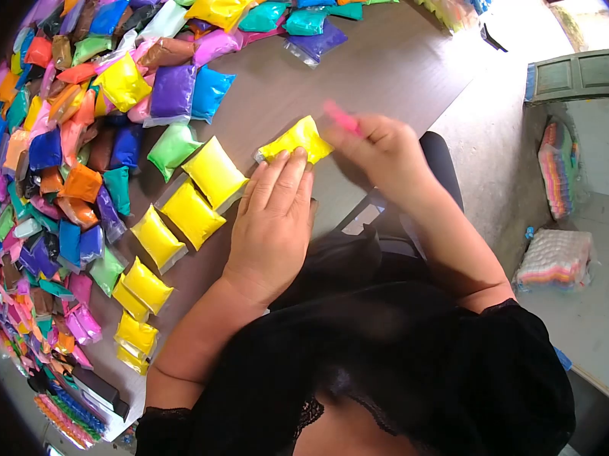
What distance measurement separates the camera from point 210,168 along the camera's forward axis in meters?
0.236

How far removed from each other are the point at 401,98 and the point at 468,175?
1027 millimetres

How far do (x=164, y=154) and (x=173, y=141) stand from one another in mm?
18

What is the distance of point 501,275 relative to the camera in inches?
9.18

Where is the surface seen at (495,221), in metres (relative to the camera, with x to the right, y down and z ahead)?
(1.168, -0.027, 1.084)

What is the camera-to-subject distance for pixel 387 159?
0.198 meters

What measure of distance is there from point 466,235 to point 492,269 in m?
0.075

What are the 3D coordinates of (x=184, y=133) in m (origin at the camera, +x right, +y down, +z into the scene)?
(-0.133, -0.101, 0.216)

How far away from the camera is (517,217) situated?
1144mm

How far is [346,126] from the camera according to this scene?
211mm

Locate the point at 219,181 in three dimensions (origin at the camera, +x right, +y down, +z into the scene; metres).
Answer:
(-0.094, -0.051, 0.242)

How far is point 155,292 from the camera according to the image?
25.3 centimetres

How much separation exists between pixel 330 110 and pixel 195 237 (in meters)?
0.202

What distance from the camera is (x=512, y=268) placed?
1.201m

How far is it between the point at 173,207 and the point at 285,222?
0.140m

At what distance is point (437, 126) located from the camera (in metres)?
0.880

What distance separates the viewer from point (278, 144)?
0.238 m
